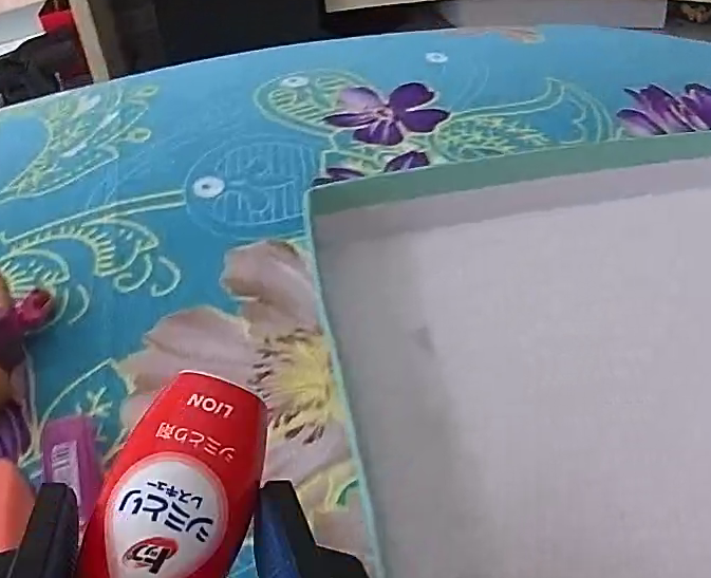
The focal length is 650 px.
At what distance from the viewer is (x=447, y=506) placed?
192 mm

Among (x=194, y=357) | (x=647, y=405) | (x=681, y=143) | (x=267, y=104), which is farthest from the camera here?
(x=267, y=104)

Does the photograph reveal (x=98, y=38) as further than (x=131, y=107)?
Yes

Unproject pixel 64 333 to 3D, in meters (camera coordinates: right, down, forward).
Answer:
(-0.119, 0.018, 0.247)

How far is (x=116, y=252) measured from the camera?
0.278m

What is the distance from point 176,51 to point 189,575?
1269mm

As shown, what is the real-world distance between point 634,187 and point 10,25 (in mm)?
1522

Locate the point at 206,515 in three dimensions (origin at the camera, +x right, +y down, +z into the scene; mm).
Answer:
(-23, 37, 100)

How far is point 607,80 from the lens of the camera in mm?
373

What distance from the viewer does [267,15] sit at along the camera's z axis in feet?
3.954

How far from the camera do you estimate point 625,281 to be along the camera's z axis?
0.258m

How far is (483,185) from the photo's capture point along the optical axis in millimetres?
276

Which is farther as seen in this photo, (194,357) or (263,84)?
(263,84)

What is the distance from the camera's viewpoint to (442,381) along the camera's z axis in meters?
0.225

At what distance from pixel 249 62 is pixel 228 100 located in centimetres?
5.0

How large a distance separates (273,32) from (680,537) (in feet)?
4.037

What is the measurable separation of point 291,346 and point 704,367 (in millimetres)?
164

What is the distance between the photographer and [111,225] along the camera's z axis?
0.290 metres

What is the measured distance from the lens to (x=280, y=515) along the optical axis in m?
0.103

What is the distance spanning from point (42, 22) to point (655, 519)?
1.486 m

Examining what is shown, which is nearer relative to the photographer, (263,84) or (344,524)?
(344,524)

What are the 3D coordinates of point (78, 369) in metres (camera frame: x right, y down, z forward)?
(-0.106, 0.031, 0.233)

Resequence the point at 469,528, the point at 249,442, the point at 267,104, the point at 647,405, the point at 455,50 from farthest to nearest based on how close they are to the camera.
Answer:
1. the point at 455,50
2. the point at 267,104
3. the point at 647,405
4. the point at 469,528
5. the point at 249,442
